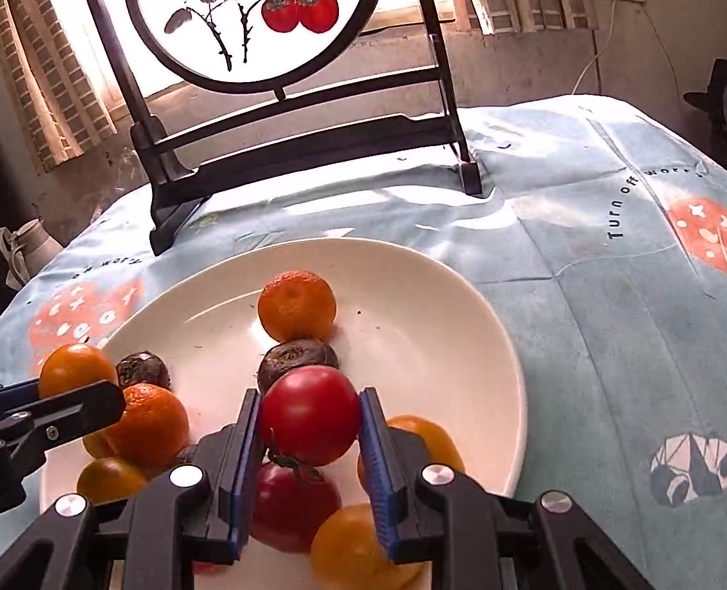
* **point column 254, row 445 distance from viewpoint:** 93 mm.
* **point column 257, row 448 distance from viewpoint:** 97 mm.
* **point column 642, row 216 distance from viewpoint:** 246 mm.
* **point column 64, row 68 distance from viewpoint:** 752 mm.
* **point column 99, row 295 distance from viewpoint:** 345 mm.
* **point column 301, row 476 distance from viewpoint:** 130 mm.
